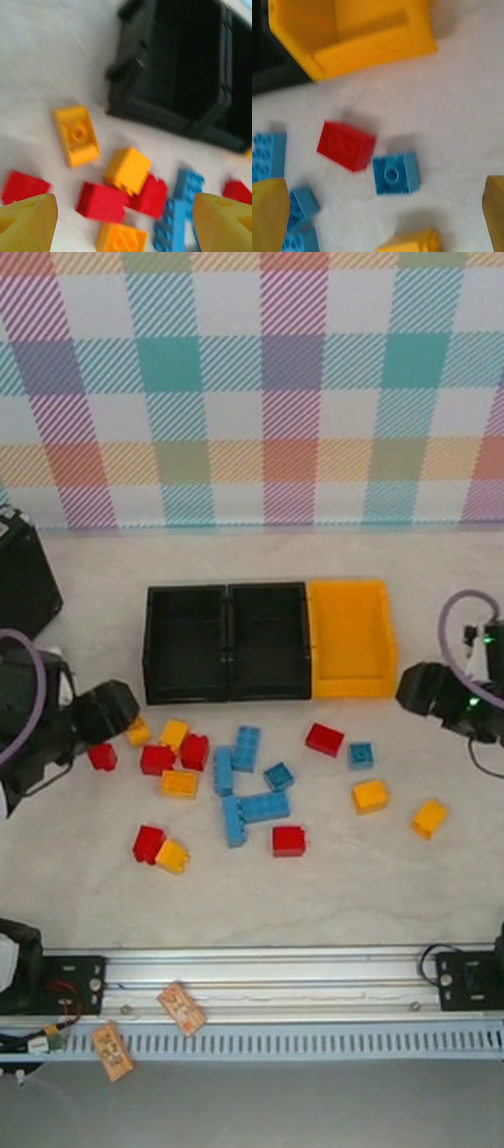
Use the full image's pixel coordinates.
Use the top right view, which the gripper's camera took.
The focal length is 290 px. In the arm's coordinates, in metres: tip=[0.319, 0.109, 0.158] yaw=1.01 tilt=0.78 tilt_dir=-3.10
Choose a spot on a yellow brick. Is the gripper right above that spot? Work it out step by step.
Yellow brick: pixel (409, 246)
Spot straight below the gripper: (478, 156)
Offset right in the image ≈ -0.047 m
Offset up in the image ≈ -0.064 m
Image right, in the arm's axes = (cos(yaw), sin(yaw)) = (cos(1.01), sin(1.01)) = (0.532, 0.847)
Image up, in the arm's axes = (-sin(yaw), cos(yaw)) = (-0.847, 0.532)
Move = offset right × image right + offset up × image up = -0.047 × (0.532, 0.847) + (-0.064) × (-0.847, 0.532) = (0.029, -0.074) m
New position = tip + move = (0.319, 0.109) + (0.029, -0.074) = (0.348, 0.035) m
Distance to move = √(0.029² + (-0.074)²) = 0.079 m
Lined up (within 0.02 m)? 0.079 ≥ 0.02, so no
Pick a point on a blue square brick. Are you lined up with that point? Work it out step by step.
Blue square brick: pixel (395, 174)
Spot straight below the gripper: (478, 156)
Offset right in the image ≈ -0.066 m
Offset up in the image ≈ -0.015 m
Image right, in the arm's axes = (cos(yaw), sin(yaw)) = (cos(1.01), sin(1.01)) = (0.532, 0.847)
Image up, in the arm's axes = (-sin(yaw), cos(yaw)) = (-0.847, 0.532)
Move = offset right × image right + offset up × image up = -0.066 × (0.532, 0.847) + (-0.015) × (-0.847, 0.532) = (-0.022, -0.064) m
New position = tip + move = (0.319, 0.109) + (-0.022, -0.064) = (0.297, 0.045) m
Distance to move = √((-0.022)² + (-0.064)²) = 0.068 m
Lined up (within 0.02 m)? 0.068 ≥ 0.02, so no
